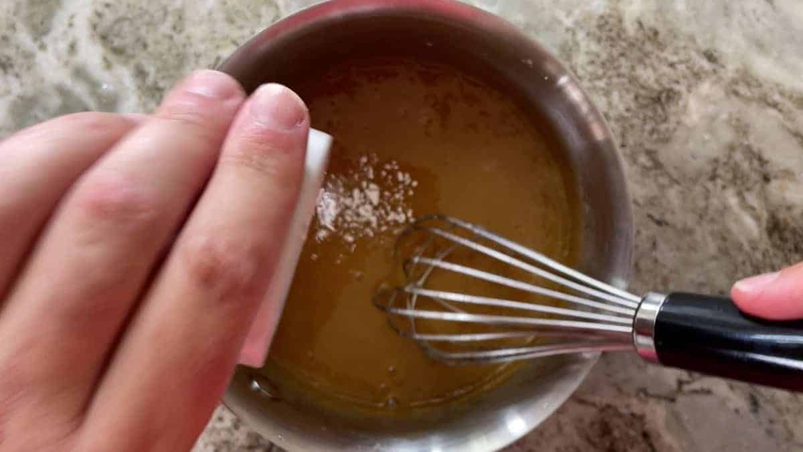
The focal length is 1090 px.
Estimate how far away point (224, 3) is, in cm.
47.2
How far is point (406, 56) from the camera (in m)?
0.459
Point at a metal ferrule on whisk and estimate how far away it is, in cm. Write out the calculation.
Position in the image: (647, 326)
Opposite edges: (643, 358), (651, 292)
Size in pixels = √((651 - 643)² + (358 - 292)²) = 66 px
True size ≈ 2.2 cm
Distance from the camera = focal length · true size / size in pixels = 1090 · 2.2 / 66 = 36.3 cm
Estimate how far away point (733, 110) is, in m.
0.468
